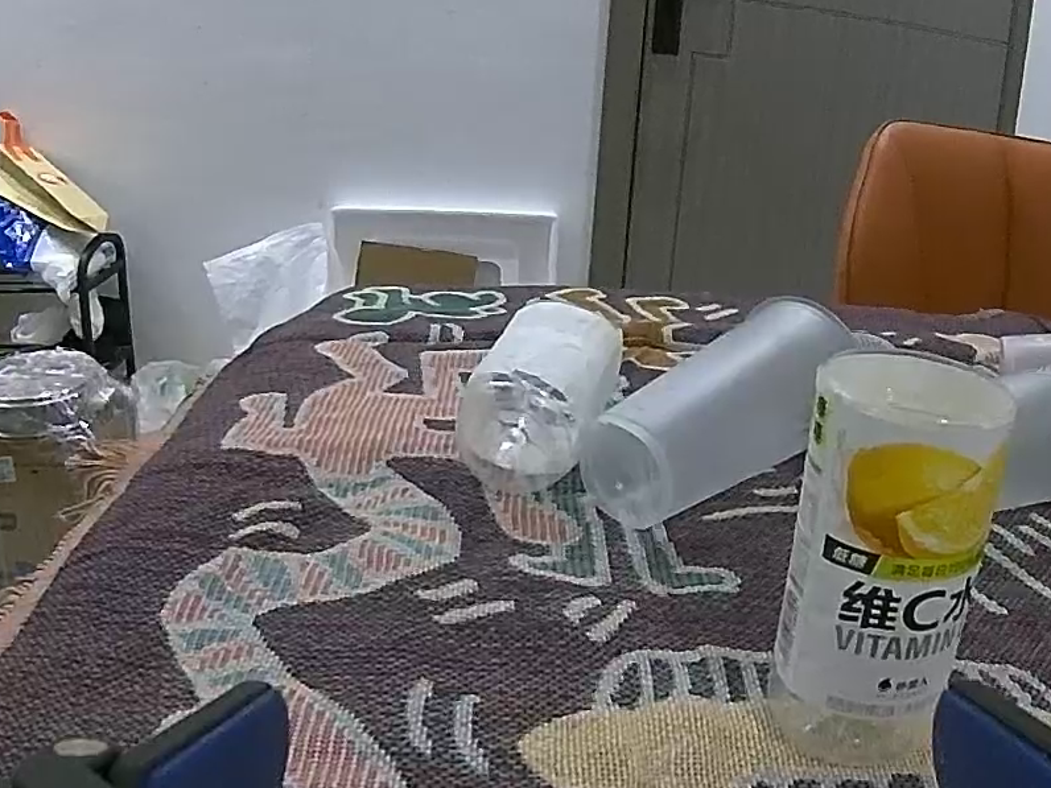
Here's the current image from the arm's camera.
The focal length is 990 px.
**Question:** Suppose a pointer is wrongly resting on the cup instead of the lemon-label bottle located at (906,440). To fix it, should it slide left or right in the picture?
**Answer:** right

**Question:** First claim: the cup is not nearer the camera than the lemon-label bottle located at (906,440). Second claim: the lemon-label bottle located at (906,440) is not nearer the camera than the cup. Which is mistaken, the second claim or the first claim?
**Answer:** the second claim

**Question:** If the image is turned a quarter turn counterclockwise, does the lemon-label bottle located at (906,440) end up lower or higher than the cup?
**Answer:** higher

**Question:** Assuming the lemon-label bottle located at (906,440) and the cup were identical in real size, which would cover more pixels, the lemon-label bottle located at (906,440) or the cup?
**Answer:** the lemon-label bottle

